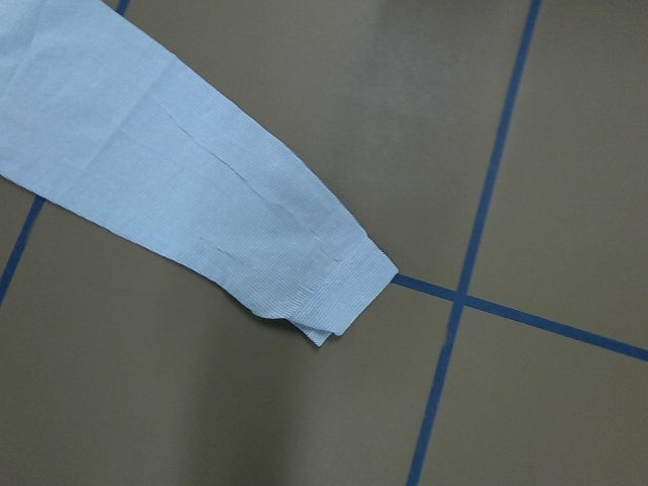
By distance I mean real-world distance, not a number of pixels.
Query: The spot at (60,117) and the spot at (79,174): distance?
Result: 0.061 metres
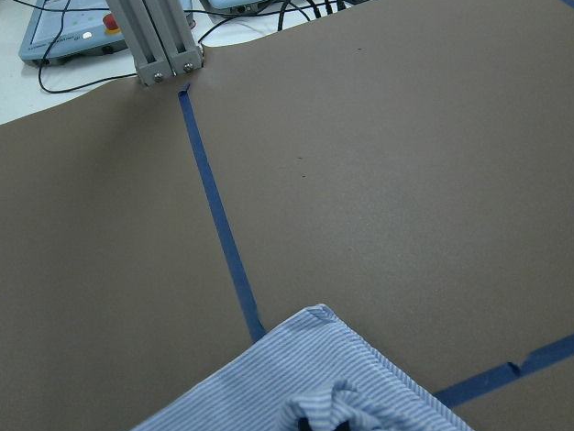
Query: The spot at (281,266) and the spot at (54,77): distance?
Result: 0.606 metres
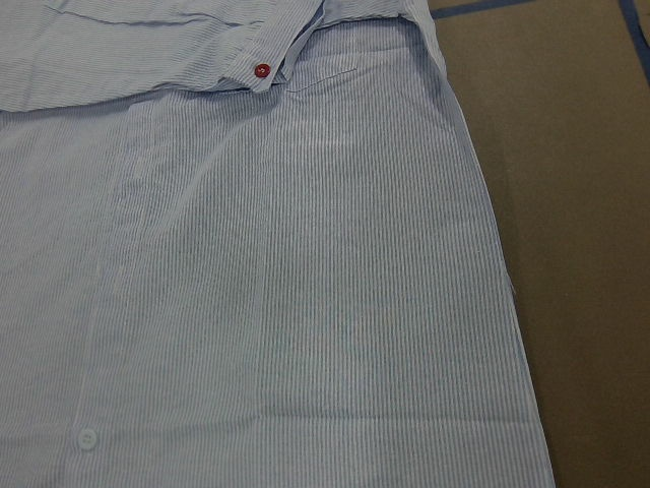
Query: The spot at (307,56) and the spot at (549,336): distance?
Result: 0.279 metres
